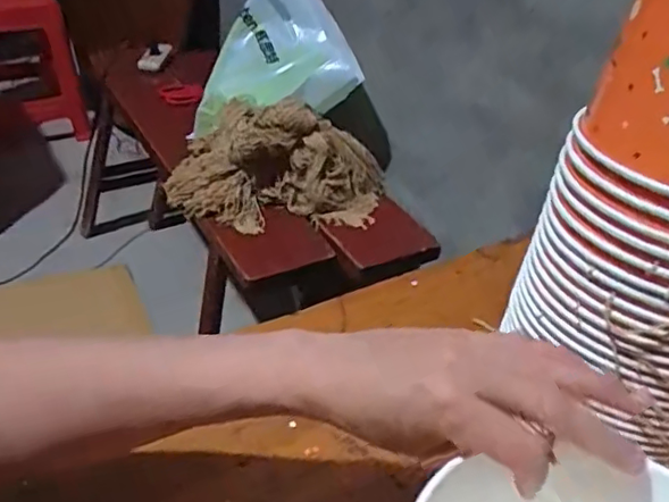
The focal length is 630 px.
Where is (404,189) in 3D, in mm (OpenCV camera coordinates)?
(145, -128, 1306)

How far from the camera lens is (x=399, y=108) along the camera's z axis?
1240 millimetres

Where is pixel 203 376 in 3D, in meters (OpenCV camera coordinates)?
(-0.068, 0.065, 0.324)

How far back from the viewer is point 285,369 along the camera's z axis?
1.078 feet

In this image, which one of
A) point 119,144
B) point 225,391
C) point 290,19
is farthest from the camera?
point 119,144

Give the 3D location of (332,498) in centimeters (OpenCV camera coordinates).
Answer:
(-0.2, 16.6, 42.3)

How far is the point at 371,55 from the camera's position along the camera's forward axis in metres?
1.173

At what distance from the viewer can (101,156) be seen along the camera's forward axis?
2.141 metres

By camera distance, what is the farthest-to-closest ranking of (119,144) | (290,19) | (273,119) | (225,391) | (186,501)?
(119,144)
(290,19)
(273,119)
(186,501)
(225,391)

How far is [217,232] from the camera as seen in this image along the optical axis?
988 millimetres

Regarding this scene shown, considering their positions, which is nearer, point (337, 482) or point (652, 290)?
point (652, 290)

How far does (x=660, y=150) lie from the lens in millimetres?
334

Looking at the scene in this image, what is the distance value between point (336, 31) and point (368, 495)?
947 millimetres

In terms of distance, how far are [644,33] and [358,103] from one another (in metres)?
0.880

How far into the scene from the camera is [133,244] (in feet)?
5.945

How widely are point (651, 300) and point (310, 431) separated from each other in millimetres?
247

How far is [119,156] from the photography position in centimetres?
203.6

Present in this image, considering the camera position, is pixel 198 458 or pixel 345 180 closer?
pixel 198 458

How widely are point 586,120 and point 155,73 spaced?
4.169 feet

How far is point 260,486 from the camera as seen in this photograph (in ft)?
1.395

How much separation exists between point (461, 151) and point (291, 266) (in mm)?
524

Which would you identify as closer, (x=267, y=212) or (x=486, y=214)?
(x=267, y=212)

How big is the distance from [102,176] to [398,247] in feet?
3.225
